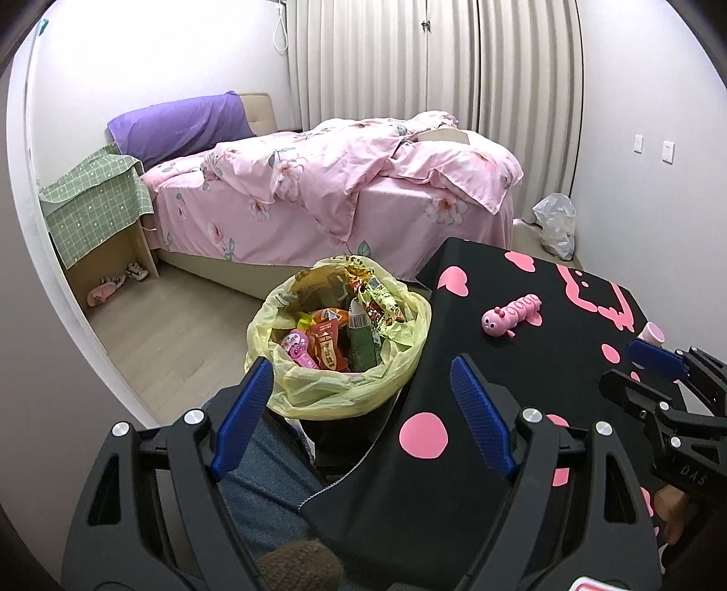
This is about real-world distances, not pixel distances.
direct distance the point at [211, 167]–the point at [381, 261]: 72.1 cm
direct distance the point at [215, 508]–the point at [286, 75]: 326.5 cm
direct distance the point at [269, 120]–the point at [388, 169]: 212.8 cm
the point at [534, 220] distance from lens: 204.8 cm
